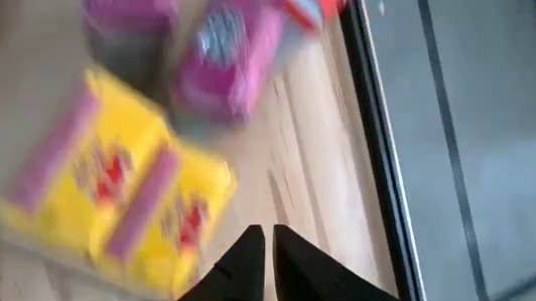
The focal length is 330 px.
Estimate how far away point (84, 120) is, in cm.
12.4
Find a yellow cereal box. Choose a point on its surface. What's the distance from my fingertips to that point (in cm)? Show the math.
Where the fingertips would meet: pixel (272, 237), depth ~ 10.9 cm
Yellow cereal box: pixel (64, 201), depth ~ 12.7 cm
Forward = object depth - fingertip depth = 12.7 - 10.9 = 1.8 cm
Right of the fingertips ~ -7.9 cm
Down from the fingertips ~ -1.1 cm
Straight-line distance = sqrt(forward**2 + right**2 + down**2) = sqrt(1.8**2 + (-7.9)**2 + (-1.1)**2) = 8.2 cm
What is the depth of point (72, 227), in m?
0.128
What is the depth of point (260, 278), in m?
0.072
